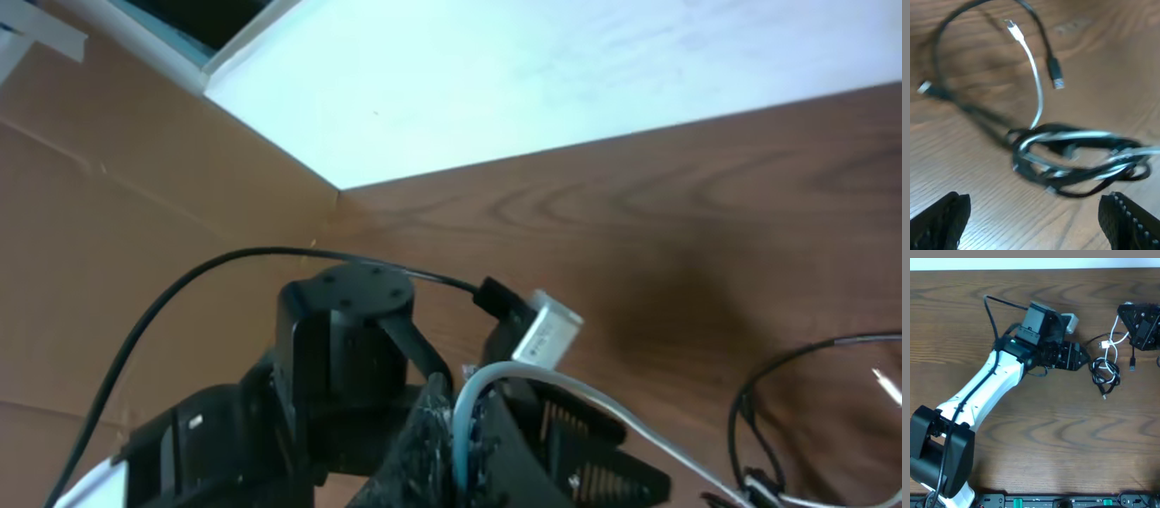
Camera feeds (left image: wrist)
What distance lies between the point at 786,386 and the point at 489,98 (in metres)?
0.469

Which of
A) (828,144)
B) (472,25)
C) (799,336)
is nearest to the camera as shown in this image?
(799,336)

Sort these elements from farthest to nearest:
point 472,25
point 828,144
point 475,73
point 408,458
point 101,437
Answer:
point 101,437 → point 475,73 → point 472,25 → point 828,144 → point 408,458

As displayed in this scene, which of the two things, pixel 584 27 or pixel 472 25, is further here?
pixel 472 25

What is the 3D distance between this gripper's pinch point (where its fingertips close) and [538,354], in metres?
0.168

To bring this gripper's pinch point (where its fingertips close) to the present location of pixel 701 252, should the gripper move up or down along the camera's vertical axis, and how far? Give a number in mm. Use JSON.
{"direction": "up", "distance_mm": 34}

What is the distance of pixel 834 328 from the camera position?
369 millimetres

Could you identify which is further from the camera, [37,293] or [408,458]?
[37,293]

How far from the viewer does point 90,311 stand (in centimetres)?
75.6

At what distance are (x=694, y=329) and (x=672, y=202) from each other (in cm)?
15.3

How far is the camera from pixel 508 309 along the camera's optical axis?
272 mm

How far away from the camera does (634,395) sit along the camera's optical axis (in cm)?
44.5

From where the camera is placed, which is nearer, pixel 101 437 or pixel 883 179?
pixel 883 179

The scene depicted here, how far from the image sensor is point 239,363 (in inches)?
36.83

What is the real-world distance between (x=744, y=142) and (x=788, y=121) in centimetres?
4.2

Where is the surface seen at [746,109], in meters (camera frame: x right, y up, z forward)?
(0.335, 0.160, 0.508)

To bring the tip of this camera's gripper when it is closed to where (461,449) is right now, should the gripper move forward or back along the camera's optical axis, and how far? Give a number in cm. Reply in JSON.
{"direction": "back", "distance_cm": 2.4}

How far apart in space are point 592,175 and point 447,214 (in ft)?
0.848

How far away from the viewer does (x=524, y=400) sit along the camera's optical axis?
26.7cm

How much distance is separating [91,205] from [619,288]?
32.82 inches

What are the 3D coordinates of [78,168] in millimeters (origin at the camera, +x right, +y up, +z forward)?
(-606, 137, 744)

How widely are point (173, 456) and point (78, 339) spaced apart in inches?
27.89

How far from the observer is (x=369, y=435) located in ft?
0.823

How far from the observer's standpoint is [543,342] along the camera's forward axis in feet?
0.828

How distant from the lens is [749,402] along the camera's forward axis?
0.382 meters

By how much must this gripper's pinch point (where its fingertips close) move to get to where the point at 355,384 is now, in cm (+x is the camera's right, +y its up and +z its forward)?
(-4.6, -3.3, 13.8)

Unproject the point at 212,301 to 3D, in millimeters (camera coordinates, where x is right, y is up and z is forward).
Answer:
(-459, -97, 896)
